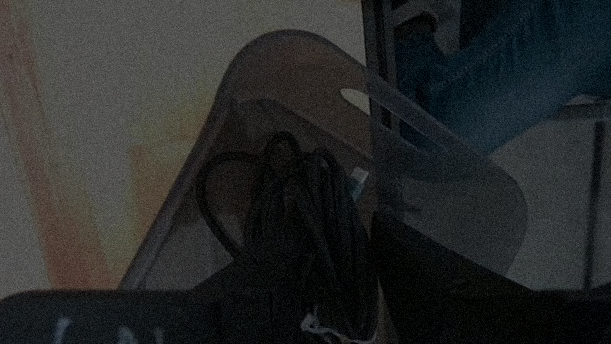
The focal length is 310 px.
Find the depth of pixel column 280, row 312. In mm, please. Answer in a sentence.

The camera is 68 mm from pixel column 280, row 312.

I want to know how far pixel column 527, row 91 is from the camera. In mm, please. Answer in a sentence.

The depth is 449 mm.

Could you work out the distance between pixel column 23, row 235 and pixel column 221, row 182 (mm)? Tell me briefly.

About 97 mm, straight-line.

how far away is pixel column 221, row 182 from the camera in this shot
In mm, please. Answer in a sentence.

Its depth is about 178 mm.

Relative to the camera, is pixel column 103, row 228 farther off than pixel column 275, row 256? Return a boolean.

true

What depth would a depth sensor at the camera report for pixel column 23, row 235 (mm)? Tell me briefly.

Depth: 151 mm.

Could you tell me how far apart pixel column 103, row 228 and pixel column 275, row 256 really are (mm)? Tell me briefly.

roughly 135 mm

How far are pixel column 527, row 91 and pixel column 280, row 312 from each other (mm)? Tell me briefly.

Just about 526 mm.

